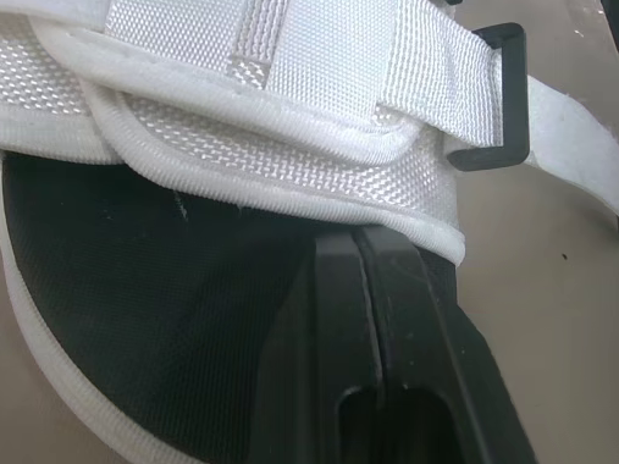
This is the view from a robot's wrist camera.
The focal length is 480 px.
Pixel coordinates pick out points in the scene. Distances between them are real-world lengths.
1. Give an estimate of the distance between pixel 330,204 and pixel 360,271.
2.1 cm
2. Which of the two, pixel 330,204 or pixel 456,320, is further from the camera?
pixel 330,204
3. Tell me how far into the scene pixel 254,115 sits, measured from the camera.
7.9 cm
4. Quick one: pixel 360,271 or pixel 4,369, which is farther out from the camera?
pixel 4,369
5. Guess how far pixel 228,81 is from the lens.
7.8 cm
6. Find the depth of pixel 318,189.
8.7 cm
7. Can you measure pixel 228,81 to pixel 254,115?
0.7 cm
